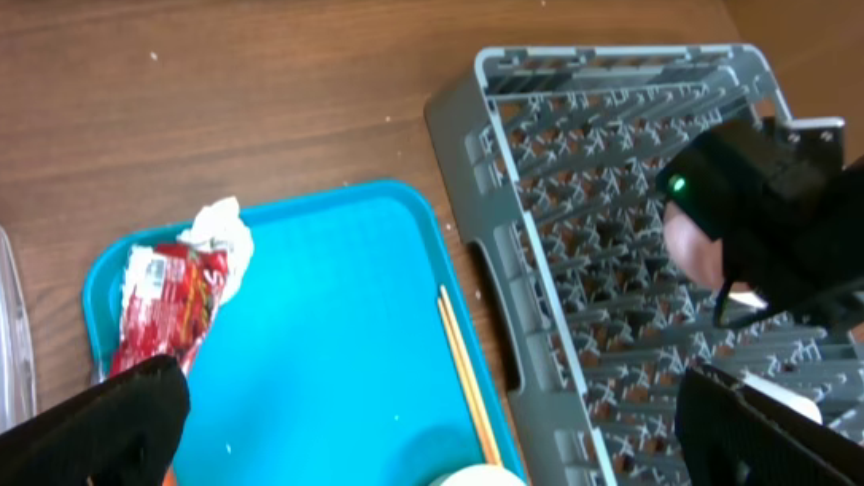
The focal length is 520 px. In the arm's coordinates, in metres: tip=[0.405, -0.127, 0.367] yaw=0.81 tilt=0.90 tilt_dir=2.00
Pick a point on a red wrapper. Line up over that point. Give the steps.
Red wrapper: pixel (174, 281)
Spot straight below the gripper: (231, 389)
Error right in the picture ~ -0.055 m
Error up in the picture ~ 0.076 m
Picture right, in the arm's axes = (cos(yaw), sin(yaw)) = (cos(0.81), sin(0.81)) = (0.689, 0.724)
Picture up, in the arm's axes = (-sin(yaw), cos(yaw)) = (-0.724, 0.689)
Move = error right * picture right + error up * picture up = -0.055 * (0.689, 0.724) + 0.076 * (-0.724, 0.689) = (-0.093, 0.013) m
New position = tip + move = (0.405, -0.127) + (-0.093, 0.013) = (0.312, -0.114) m
Length of the move = sqrt((-0.093)**2 + 0.013**2) = 0.094 m
Already lined up (within 0.02 m)? 0.094 >= 0.02, so no
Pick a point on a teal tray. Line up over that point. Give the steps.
Teal tray: pixel (330, 405)
Spot straight below the gripper: (231, 389)
Error right in the picture ~ 0.082 m
Error up in the picture ~ -0.012 m
Picture right, in the arm's axes = (cos(yaw), sin(yaw)) = (cos(0.81), sin(0.81)) = (0.689, 0.724)
Picture up, in the arm's axes = (-sin(yaw), cos(yaw)) = (-0.724, 0.689)
Move = error right * picture right + error up * picture up = 0.082 * (0.689, 0.724) + (-0.012) * (-0.724, 0.689) = (0.065, 0.051) m
New position = tip + move = (0.405, -0.127) + (0.065, 0.051) = (0.470, -0.076) m
Length of the move = sqrt(0.065**2 + 0.051**2) = 0.083 m
Already lined up (within 0.02 m)? 0.083 >= 0.02, so no
